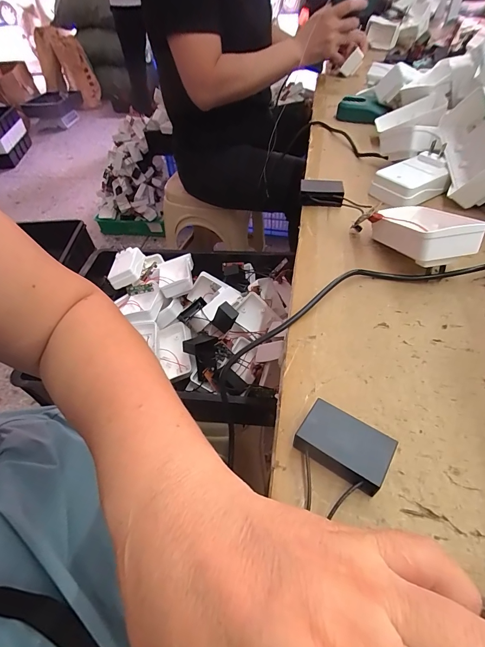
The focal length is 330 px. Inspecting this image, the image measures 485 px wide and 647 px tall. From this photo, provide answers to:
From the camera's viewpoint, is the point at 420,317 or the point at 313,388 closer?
the point at 313,388

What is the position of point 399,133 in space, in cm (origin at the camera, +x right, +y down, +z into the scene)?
(19.1, -23.2, 39.7)

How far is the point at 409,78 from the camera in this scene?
508 millimetres

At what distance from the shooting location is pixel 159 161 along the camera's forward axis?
1.655 metres

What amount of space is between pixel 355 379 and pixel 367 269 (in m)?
0.114

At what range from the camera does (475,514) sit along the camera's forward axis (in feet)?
0.560

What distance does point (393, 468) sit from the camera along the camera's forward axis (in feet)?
0.615

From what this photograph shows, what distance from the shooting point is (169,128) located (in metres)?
1.266

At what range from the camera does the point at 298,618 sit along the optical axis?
0.088m

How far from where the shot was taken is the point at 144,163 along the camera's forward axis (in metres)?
1.609

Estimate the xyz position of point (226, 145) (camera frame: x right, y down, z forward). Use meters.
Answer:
(-0.042, -0.466, 0.855)

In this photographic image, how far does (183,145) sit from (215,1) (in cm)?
29.4

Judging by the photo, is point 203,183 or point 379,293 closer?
point 379,293

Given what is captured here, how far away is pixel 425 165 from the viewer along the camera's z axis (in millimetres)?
384

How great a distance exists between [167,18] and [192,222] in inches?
20.48

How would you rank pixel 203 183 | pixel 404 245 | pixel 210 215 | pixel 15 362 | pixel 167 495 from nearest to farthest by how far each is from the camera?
1. pixel 167 495
2. pixel 15 362
3. pixel 404 245
4. pixel 203 183
5. pixel 210 215

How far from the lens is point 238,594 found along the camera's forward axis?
0.315 feet

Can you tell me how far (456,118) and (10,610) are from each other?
2.068 feet

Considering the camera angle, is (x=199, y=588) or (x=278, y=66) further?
(x=278, y=66)

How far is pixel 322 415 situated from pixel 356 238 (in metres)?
0.216

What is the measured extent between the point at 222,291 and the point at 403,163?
0.322 m

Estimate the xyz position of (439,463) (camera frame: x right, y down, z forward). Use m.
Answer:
(0.113, 0.079, 0.188)

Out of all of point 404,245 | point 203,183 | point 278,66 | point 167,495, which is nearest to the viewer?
point 167,495
